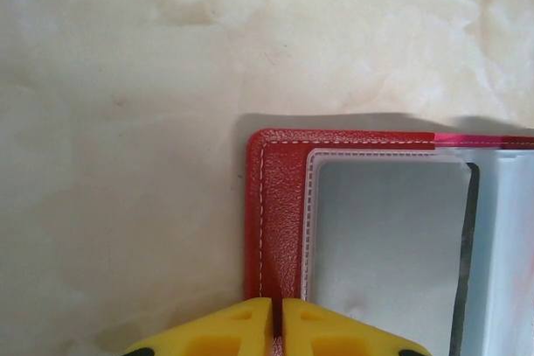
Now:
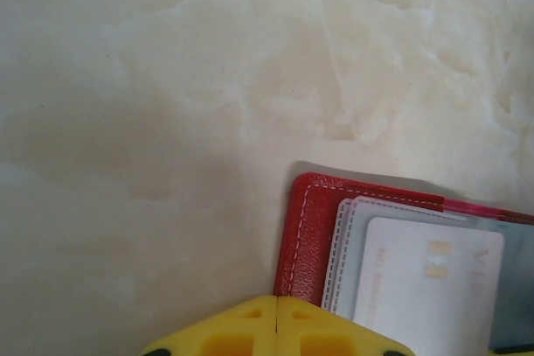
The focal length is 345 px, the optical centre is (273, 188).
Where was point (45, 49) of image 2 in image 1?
out of view
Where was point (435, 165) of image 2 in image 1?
[350, 50]
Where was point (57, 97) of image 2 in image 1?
out of view
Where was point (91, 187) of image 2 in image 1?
out of view
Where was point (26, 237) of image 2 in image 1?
out of view
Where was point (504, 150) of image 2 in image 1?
[458, 24]
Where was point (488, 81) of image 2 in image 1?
out of view
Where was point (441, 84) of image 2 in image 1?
out of view
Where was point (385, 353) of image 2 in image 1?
on the gripper
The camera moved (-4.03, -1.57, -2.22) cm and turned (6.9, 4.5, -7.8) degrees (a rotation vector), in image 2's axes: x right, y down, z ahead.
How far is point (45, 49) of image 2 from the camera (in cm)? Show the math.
Same point in image 1: out of view, so can't triangulate
Depth ≈ 6.5 cm
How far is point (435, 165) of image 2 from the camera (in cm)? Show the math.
Same point in image 1: (350, 50)
Lens distortion: small
With the camera's turn undone = (350, 50) rotated by (-6.9, -4.5, 7.8) degrees = (334, 107)
Parallax in x = 334 - 435 = -101 px
Pixels from centre = 334 - 273 = 61 px
Depth = (focal length * move right - pixels from centre * move ahead) / parallax = (345 * (-4.03) - 61 * (-2.22)) / (-101) = (-1390.35 - (-135.42)) / (-101) = -1254.93 / (-101) = 12.4 cm
